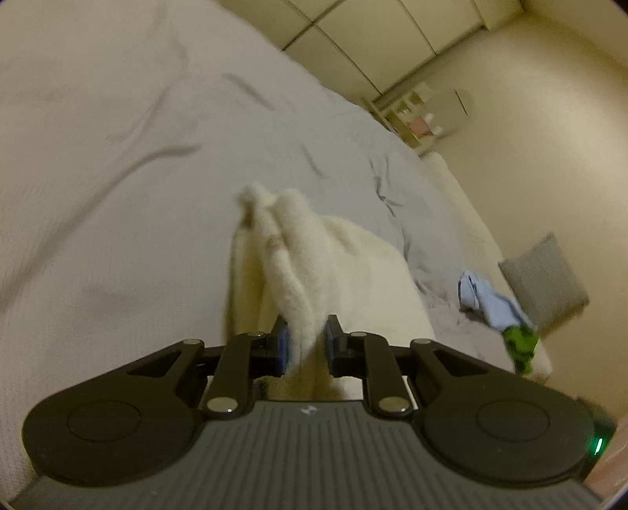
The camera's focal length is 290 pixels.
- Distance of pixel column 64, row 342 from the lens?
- About 3.6 inches.
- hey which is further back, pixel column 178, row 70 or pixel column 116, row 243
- Pixel column 178, row 70.
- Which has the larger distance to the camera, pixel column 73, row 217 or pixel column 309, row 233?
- Pixel column 309, row 233.
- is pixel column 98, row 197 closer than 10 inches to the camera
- Yes.
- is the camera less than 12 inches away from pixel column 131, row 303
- Yes.
